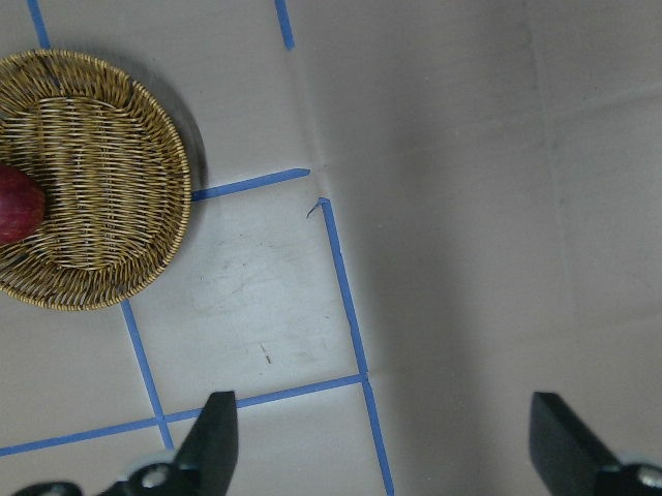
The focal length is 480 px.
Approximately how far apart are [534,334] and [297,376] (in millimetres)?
263

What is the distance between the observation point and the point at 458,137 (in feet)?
1.599

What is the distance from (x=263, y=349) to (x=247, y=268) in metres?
0.092

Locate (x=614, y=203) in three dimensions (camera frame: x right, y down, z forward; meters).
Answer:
(0.292, -0.046, 0.500)

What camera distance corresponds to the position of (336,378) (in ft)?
1.730

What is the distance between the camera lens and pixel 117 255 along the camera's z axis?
496mm

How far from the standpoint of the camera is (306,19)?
0.467 meters

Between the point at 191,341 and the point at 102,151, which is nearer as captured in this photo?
the point at 102,151

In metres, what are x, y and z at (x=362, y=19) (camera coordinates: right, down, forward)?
(0.026, -0.223, 0.468)

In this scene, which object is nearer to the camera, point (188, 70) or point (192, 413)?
point (188, 70)

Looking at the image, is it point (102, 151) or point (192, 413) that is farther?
point (192, 413)

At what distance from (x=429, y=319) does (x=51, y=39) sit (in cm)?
47.7

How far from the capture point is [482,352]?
52.5cm

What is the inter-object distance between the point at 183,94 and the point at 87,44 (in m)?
0.103

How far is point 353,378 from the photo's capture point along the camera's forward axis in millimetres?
528

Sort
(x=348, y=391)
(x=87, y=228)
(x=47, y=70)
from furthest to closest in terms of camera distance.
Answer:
(x=348, y=391), (x=87, y=228), (x=47, y=70)

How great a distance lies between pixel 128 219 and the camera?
1.607 ft

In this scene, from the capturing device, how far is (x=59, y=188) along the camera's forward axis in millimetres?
483

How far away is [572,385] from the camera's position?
53.3 cm

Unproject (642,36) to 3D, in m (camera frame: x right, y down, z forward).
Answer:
(0.306, -0.210, 0.473)

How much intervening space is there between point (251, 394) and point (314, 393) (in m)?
0.070

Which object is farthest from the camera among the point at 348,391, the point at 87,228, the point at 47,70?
the point at 348,391

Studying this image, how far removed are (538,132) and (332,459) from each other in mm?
419
